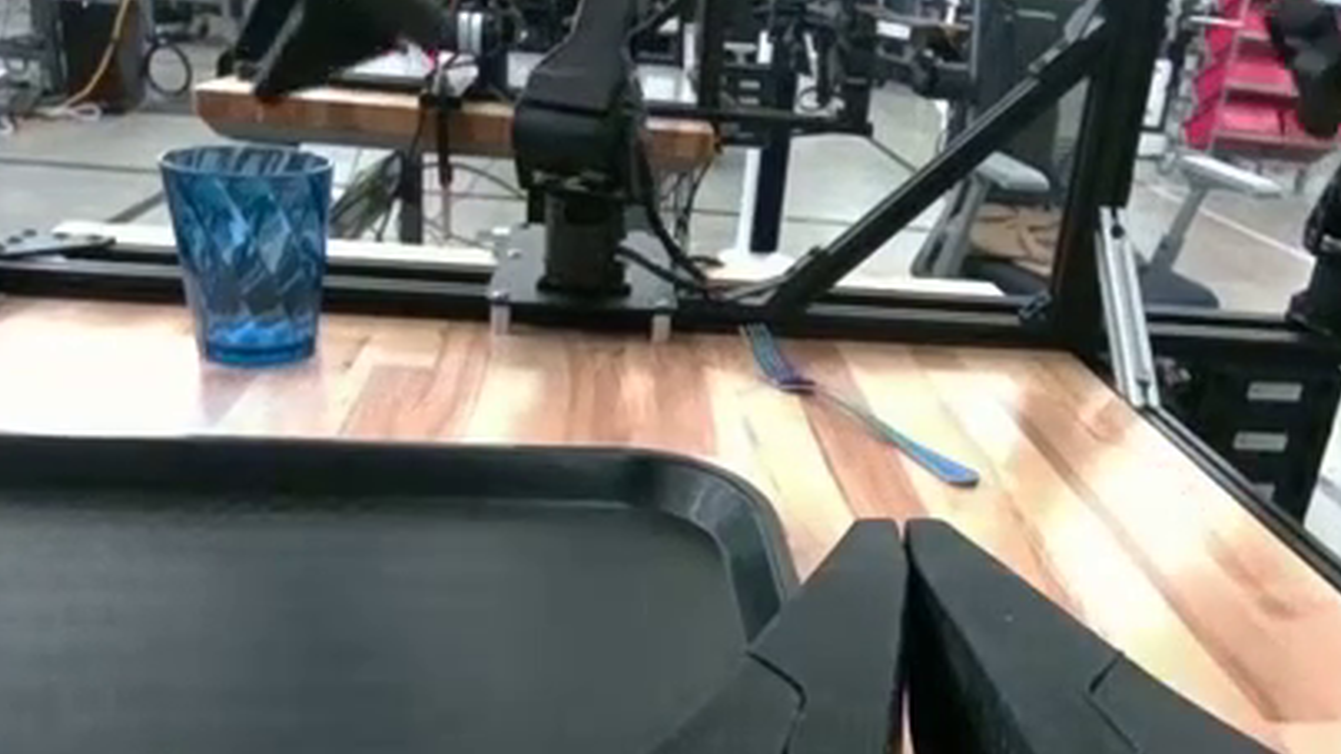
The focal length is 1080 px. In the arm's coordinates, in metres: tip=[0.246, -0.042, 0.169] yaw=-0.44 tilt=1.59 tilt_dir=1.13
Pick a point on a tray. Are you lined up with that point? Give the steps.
Tray: pixel (243, 606)
Where the gripper would land if lowered straight down: below the image
Gap right in the image ≈ -0.209 m
Gap up in the image ≈ 0.258 m
Image right, in the arm's axes = (cos(yaw), sin(yaw)) = (cos(-0.44), sin(-0.44)) = (0.905, -0.426)
Image up, in the arm's axes = (-sin(yaw), cos(yaw)) = (0.426, 0.905)
Move = gap right × image right + gap up × image up = -0.209 × (0.905, -0.426) + 0.258 × (0.426, 0.905) = (-0.079, 0.323) m
Target = tip + move = (0.246, -0.042) + (-0.079, 0.323) = (0.167, 0.281) m
Length of the move = √((-0.079)² + 0.323²) = 0.333 m
Lined up (within 0.02 m)? 0.333 ≥ 0.02, so no
